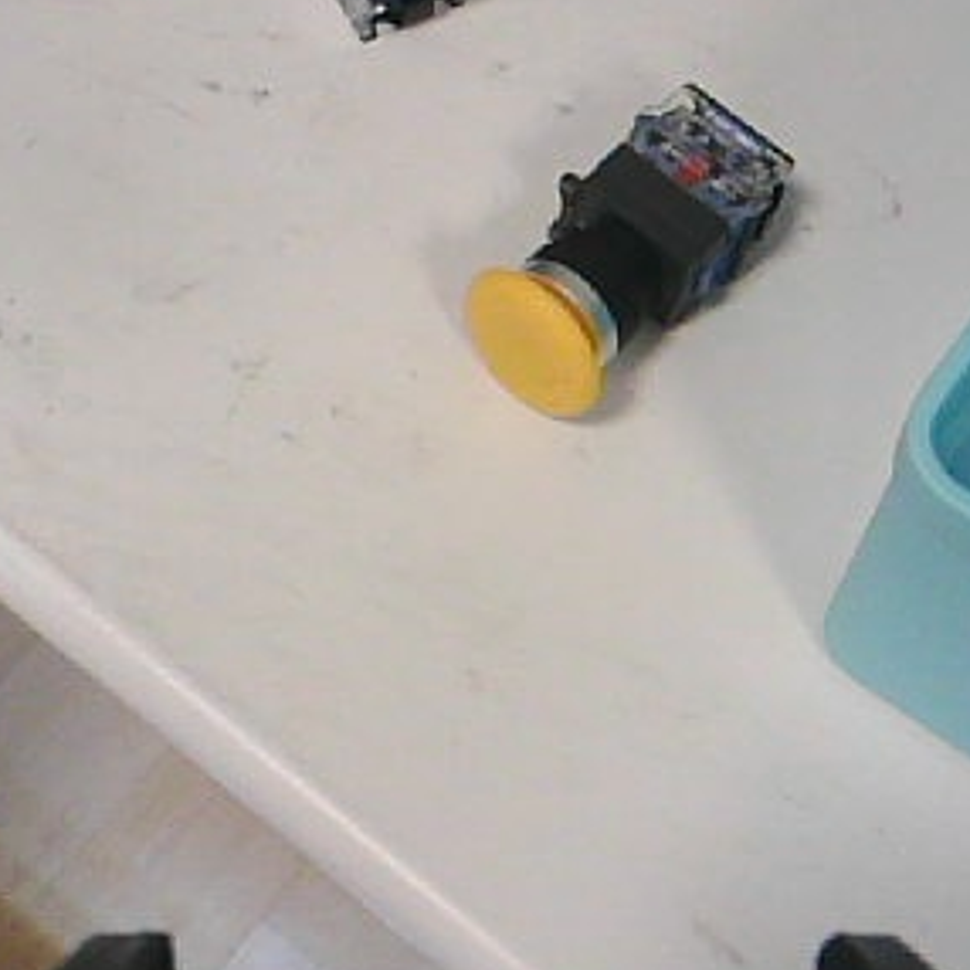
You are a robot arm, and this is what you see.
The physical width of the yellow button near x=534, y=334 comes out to 0.04 metres.
